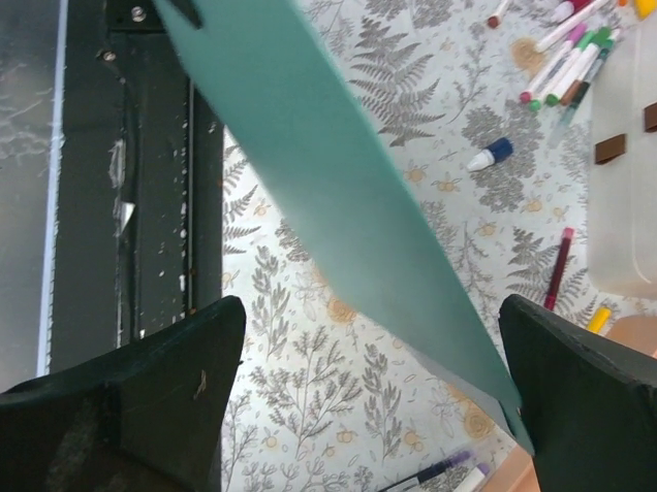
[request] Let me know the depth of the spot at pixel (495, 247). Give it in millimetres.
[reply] Approx. 446 mm.
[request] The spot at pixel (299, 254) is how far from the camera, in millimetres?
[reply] Approx. 447 mm.
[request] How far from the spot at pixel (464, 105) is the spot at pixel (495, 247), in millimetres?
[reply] Approx. 159 mm.
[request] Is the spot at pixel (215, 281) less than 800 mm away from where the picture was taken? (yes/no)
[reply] Yes.
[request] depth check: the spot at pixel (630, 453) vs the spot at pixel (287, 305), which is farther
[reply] The spot at pixel (287, 305).
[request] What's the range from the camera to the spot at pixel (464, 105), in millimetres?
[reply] Approx. 475 mm.
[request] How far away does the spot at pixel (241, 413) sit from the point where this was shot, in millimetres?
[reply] Approx. 421 mm.
